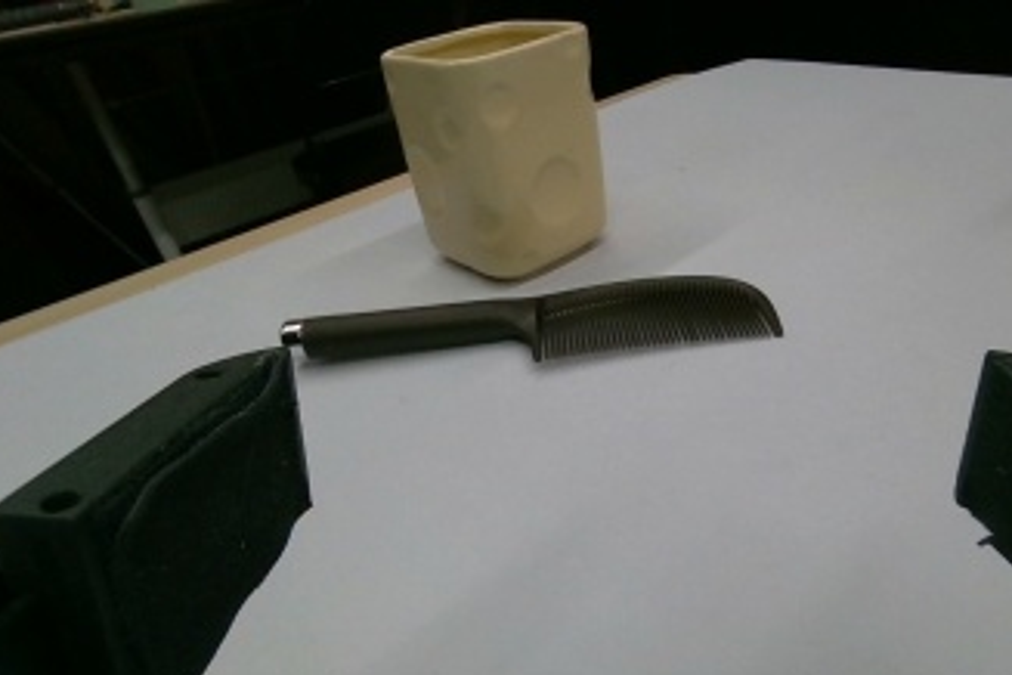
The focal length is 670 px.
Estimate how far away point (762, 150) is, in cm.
46.8
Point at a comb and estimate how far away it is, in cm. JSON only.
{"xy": [673, 311], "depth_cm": 29.8}
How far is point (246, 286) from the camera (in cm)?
38.1
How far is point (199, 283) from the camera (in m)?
0.39
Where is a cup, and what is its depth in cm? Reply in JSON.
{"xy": [490, 97], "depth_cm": 29.2}
